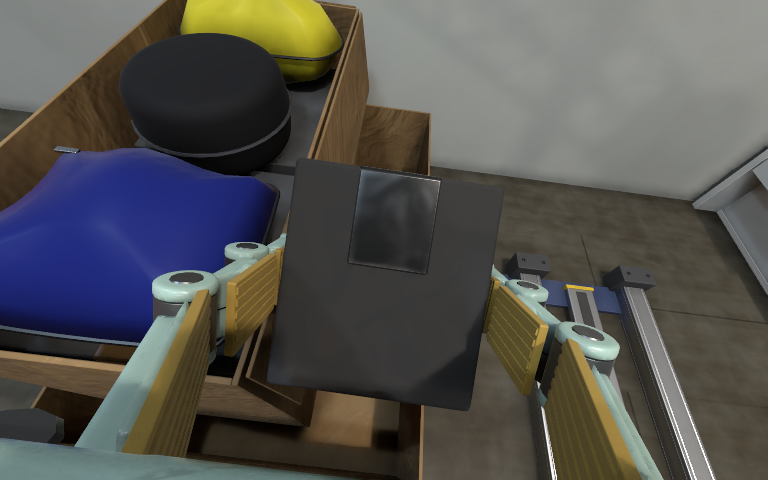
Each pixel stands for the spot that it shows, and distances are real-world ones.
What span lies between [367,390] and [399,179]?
115 mm

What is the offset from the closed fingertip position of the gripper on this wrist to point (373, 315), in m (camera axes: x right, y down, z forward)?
(-0.006, 0.016, -0.025)

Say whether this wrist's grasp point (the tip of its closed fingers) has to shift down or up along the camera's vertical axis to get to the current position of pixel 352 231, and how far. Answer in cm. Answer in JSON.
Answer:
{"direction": "up", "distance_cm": 2.9}

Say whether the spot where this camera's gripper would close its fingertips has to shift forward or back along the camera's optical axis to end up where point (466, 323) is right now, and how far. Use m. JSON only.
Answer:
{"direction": "back", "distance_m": 0.025}

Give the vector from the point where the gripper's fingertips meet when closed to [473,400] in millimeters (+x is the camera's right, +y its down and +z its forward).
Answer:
(160, 263, 375)

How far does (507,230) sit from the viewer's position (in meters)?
0.793

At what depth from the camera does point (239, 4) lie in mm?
404

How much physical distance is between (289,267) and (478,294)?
103 mm

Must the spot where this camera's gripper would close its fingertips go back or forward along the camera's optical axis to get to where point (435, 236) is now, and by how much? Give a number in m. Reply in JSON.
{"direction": "back", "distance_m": 0.027}

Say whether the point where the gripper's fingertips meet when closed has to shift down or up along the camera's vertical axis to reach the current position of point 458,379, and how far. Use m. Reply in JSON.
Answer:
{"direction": "down", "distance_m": 0.052}

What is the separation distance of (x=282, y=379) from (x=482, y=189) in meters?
0.149

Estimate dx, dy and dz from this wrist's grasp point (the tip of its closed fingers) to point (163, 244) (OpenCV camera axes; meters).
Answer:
(-0.153, -0.021, 0.024)

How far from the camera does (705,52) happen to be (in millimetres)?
599

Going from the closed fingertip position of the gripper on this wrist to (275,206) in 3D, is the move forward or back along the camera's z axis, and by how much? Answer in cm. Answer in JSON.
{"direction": "forward", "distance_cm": 10.5}

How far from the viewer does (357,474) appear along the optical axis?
1.424 ft

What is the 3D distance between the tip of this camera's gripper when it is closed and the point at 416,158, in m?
0.631

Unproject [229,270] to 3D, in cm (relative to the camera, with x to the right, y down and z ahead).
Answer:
(-6.7, 1.3, 13.8)

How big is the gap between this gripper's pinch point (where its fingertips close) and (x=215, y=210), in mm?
147

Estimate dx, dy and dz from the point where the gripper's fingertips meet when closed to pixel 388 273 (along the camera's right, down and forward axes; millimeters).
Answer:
(2, -6, -26)

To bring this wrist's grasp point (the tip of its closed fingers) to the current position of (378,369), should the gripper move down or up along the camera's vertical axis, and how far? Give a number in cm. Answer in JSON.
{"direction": "down", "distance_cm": 4.6}
